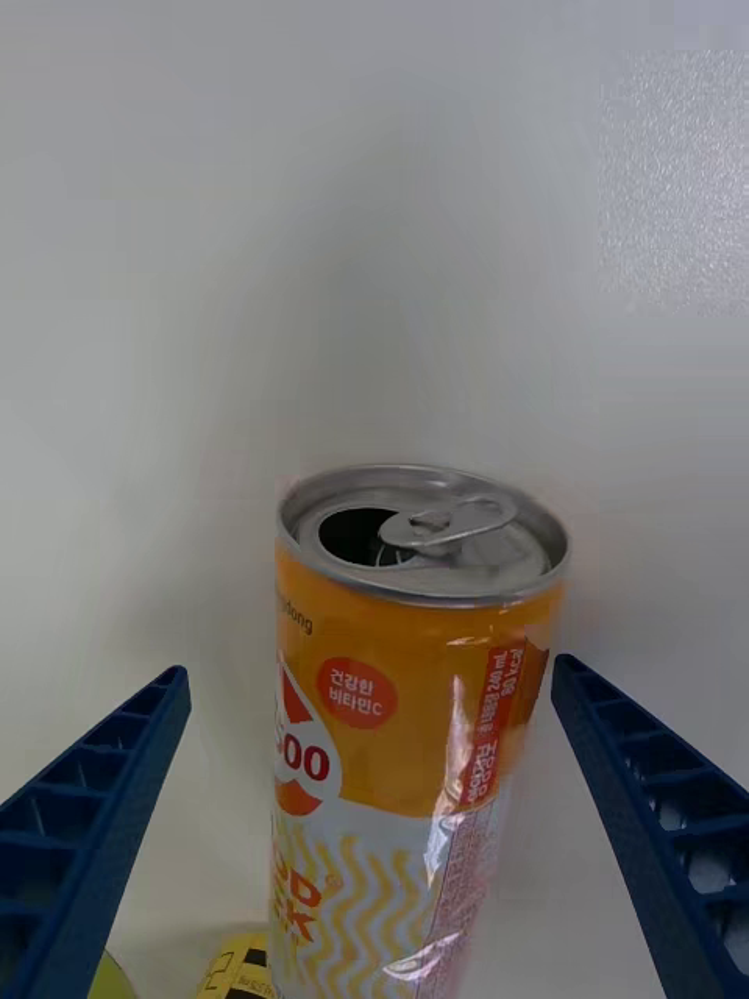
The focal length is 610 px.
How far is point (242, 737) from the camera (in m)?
0.188
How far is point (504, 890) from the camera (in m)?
0.177
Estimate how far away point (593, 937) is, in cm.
17.3
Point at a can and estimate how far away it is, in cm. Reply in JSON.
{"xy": [414, 643], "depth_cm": 9.1}
